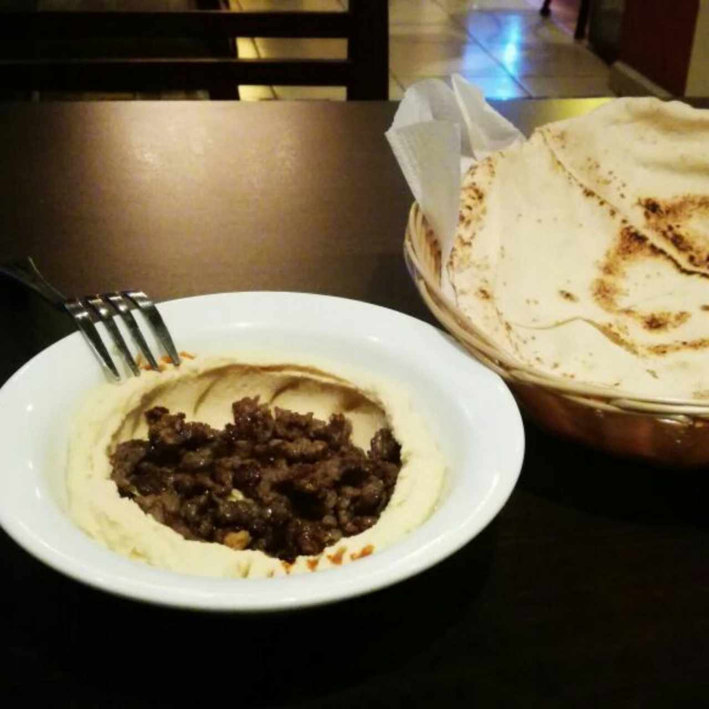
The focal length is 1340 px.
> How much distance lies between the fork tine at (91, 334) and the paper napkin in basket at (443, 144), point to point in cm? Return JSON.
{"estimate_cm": 16.3}
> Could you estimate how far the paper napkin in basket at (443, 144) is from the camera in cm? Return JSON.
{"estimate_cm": 54.9}
